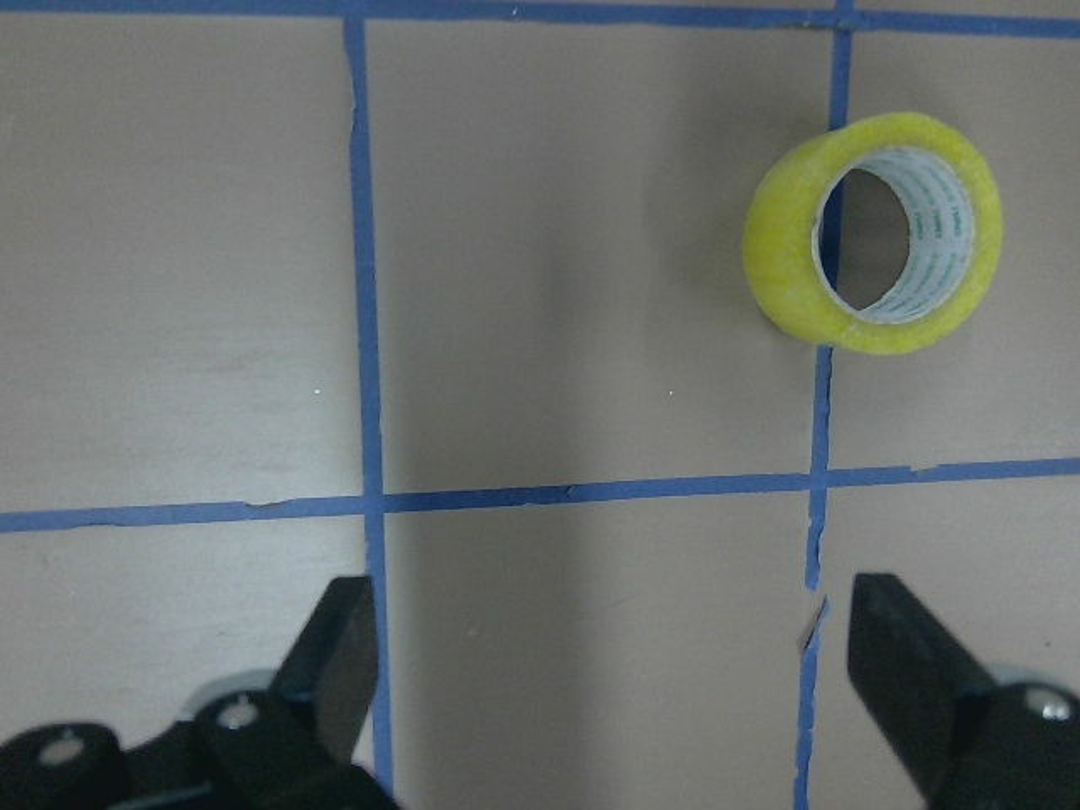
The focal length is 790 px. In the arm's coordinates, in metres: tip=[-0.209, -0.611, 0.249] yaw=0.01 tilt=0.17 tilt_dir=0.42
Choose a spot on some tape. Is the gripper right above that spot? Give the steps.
Tape: at (942, 184)
Where the gripper would land: (515, 415)
Gap right in the picture ~ 0.197 m
Gap up in the picture ~ 0.106 m
Picture right, in the arm's axes = (cos(yaw), sin(yaw)) = (cos(0.01), sin(0.01)) = (1.000, 0.010)
Picture up, in the arm's axes = (-sin(yaw), cos(yaw)) = (-0.010, 1.000)
Move = gap right * picture right + gap up * picture up = 0.197 * (1.000, 0.010) + 0.106 * (-0.010, 1.000) = (0.196, 0.108) m
Target = tip + move = (-0.209, -0.611) + (0.196, 0.108) = (-0.013, -0.503) m
Length of the move = sqrt(0.196**2 + 0.108**2) = 0.224 m
Lined up (within 0.02 m)? 0.224 >= 0.02, so no
